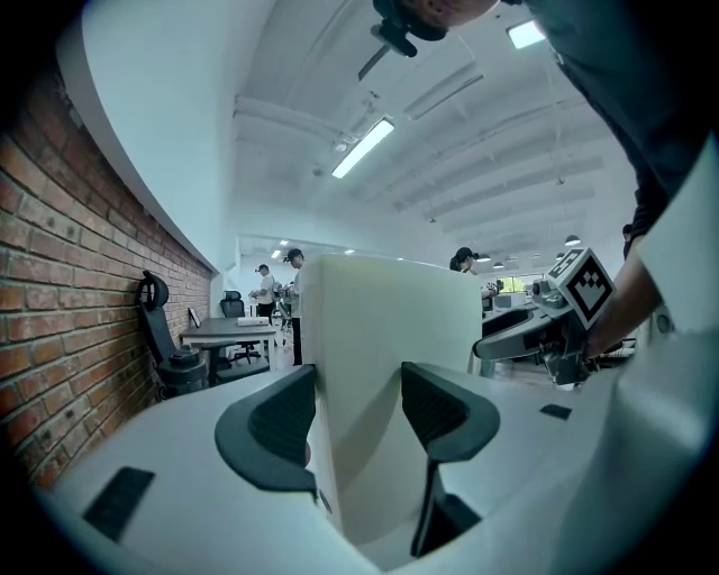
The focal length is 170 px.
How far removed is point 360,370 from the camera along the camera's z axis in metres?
0.10

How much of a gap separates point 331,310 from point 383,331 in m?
0.03

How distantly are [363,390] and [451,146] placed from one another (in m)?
3.51

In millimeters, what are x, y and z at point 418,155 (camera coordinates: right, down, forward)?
(1069, -2268, 2488)

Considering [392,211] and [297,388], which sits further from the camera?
[392,211]

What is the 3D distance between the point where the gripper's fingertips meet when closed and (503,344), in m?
0.15

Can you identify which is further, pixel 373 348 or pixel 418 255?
pixel 418 255

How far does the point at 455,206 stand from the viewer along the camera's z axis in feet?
12.81

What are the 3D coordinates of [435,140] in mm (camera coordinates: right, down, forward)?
(1245, -2302, 2114)

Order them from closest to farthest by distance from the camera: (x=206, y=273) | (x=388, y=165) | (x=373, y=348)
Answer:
1. (x=373, y=348)
2. (x=206, y=273)
3. (x=388, y=165)

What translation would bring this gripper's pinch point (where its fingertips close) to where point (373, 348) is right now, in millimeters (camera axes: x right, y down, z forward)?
(2, -15, -12)

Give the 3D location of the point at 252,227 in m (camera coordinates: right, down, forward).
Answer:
(-1.822, -0.987, 2.603)

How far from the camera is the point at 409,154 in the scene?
247.7cm

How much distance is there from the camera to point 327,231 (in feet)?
11.33

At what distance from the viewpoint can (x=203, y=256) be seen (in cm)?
127.8

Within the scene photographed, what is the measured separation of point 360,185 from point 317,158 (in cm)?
135.0

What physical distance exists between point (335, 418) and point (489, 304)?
2761mm

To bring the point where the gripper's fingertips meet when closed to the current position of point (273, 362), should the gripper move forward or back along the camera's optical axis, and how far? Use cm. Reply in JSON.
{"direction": "forward", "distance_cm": 124.7}

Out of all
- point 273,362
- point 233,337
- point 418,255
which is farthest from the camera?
point 418,255

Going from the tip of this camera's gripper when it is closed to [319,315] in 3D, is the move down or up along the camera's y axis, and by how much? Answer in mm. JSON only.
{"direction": "up", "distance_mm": 36}

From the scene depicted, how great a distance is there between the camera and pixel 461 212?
4.18 meters

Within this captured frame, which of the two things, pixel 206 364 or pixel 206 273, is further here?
pixel 206 273

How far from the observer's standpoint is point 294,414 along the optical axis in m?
0.07

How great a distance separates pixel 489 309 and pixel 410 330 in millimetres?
2736

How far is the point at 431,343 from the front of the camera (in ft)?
0.38

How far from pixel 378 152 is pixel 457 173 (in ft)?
6.39

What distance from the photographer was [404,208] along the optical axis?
419.7cm
